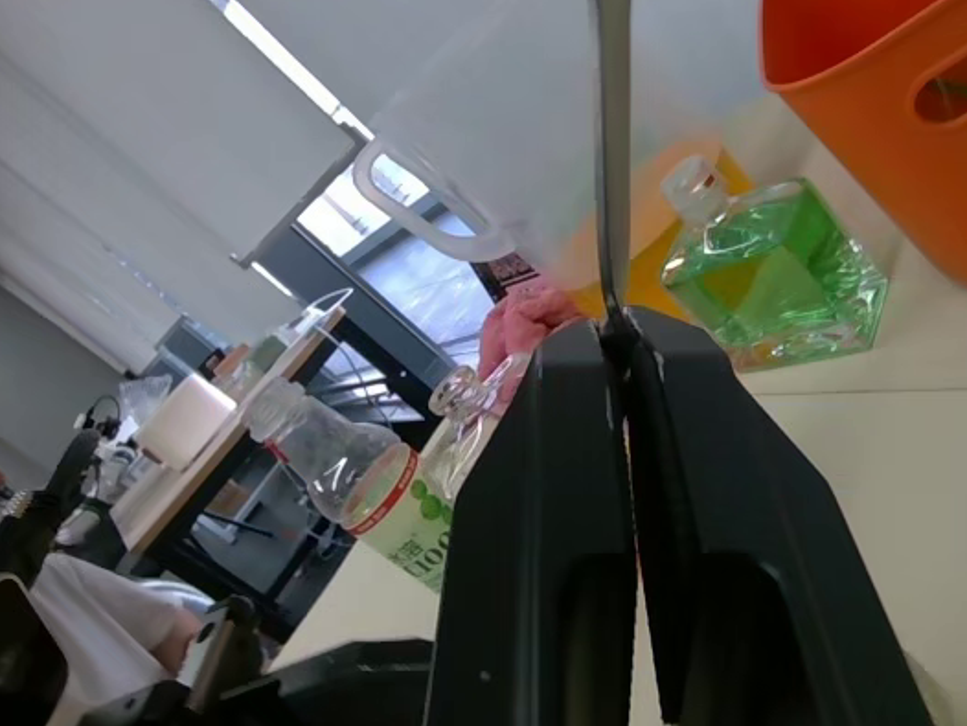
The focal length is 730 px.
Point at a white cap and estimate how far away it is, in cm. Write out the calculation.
Pixel: (695, 188)
Edge pixels: (678, 166), (715, 216)
Apparent span = √((715 − 678)² + (216 − 166)²) = 62 px
Physical span ≈ 3.5 cm
Depth = focal length × physical span ÷ apparent span = 730 × 3.5 ÷ 62 = 41.2 cm
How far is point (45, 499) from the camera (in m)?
0.190
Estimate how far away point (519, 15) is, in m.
0.455
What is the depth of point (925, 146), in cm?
29.8
